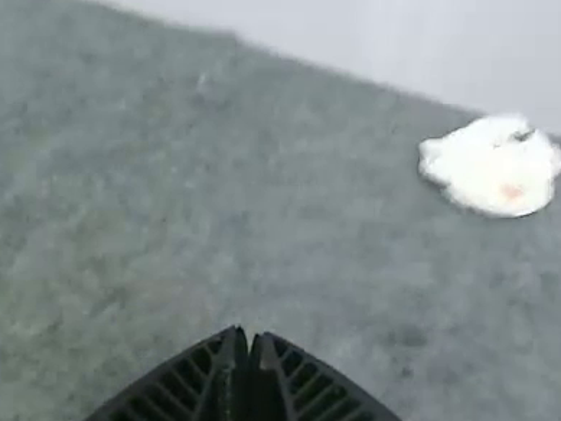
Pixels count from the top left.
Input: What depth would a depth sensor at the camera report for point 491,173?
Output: 32.3 centimetres.
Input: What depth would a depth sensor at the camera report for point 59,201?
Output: 30.6 centimetres.
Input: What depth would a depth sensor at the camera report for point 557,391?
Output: 24.5 centimetres.
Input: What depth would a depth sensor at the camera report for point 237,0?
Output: 41.4 centimetres.
